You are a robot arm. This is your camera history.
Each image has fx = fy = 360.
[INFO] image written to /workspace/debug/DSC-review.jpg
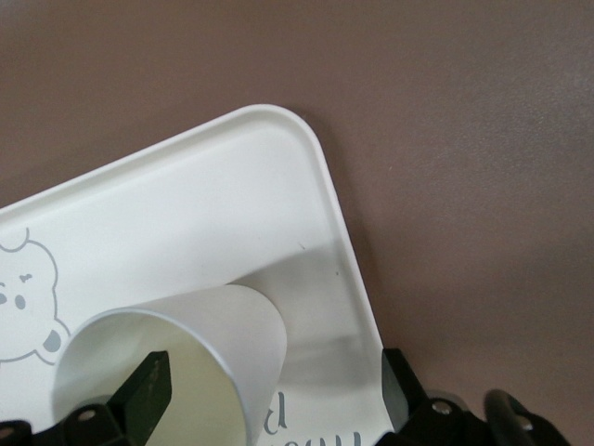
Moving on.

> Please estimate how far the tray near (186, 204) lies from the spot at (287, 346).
about 3.8 in
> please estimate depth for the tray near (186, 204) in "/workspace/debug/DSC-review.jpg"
about 8.0 in
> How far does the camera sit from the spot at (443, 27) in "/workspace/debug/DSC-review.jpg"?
about 6.7 in
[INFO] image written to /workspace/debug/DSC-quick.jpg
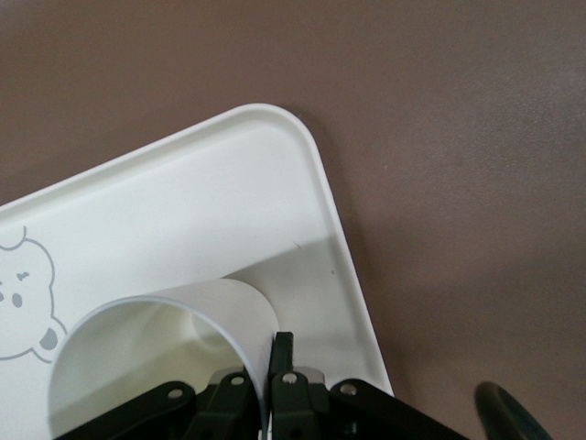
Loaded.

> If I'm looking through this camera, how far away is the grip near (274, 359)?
about 5.3 in
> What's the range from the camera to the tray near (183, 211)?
about 7.9 in
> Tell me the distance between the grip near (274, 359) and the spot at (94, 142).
about 6.8 in
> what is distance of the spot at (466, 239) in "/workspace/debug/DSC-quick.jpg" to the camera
about 6.7 in
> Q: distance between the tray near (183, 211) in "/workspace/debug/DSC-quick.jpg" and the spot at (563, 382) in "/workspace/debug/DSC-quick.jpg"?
about 8.2 in
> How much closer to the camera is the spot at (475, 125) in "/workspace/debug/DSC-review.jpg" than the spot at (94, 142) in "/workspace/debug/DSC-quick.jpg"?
1.8 in
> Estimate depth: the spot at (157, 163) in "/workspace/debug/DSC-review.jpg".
about 8.0 in
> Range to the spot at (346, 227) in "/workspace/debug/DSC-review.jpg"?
about 7.3 in
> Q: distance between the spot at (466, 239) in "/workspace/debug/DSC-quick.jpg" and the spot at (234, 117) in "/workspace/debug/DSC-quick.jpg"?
about 5.1 in
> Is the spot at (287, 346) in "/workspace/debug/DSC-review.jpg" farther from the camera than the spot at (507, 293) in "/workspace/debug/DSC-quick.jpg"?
yep
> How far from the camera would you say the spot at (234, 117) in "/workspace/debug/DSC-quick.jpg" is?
about 7.2 in
